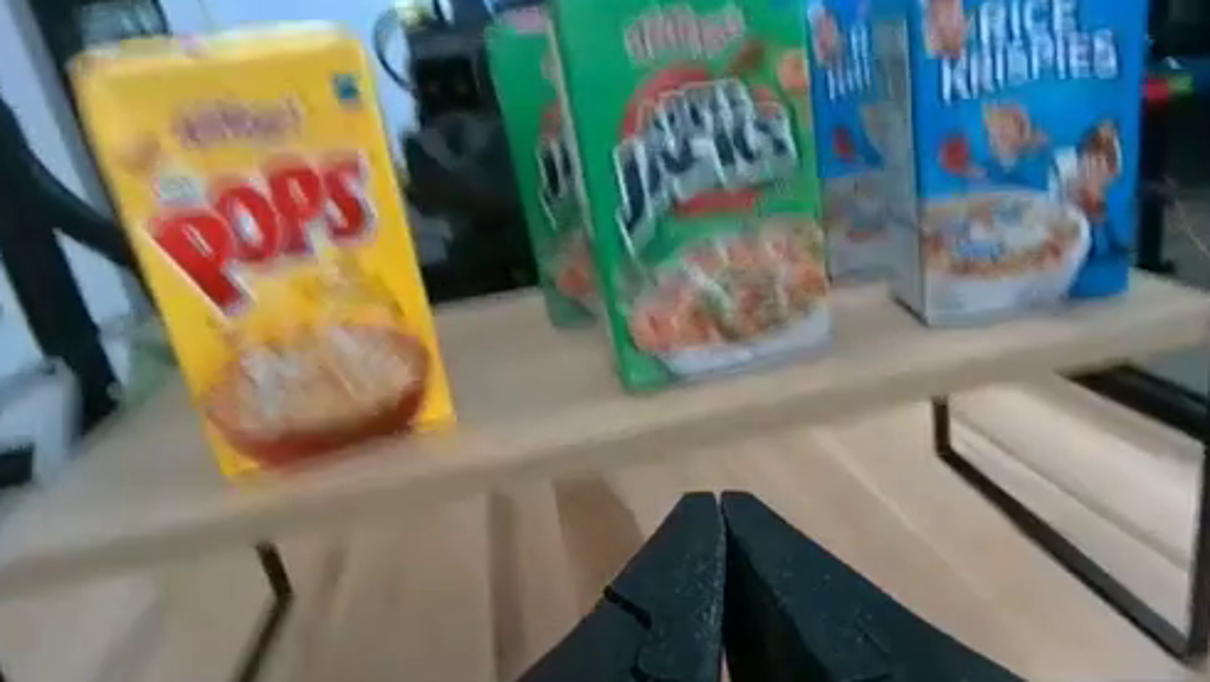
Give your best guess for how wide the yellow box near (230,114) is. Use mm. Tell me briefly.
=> Somewhere near 76 millimetres.
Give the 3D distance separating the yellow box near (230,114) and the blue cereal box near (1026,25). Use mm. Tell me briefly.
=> About 246 millimetres apart.
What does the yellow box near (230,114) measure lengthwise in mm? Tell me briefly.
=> It's about 126 millimetres long.
